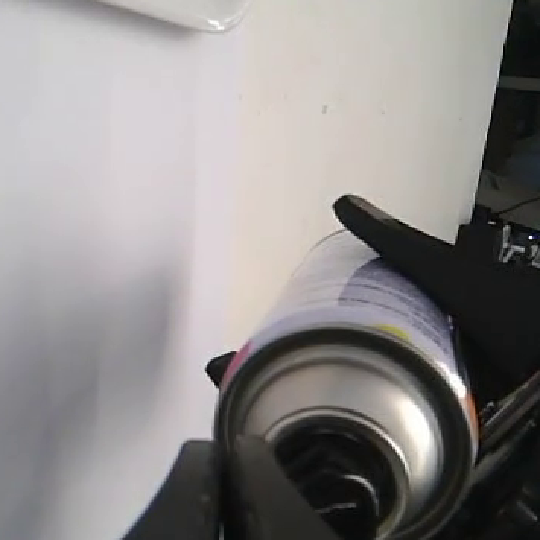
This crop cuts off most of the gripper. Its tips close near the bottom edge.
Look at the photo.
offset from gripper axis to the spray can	right by 2.4 cm, up by 0.7 cm
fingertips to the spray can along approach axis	3.9 cm
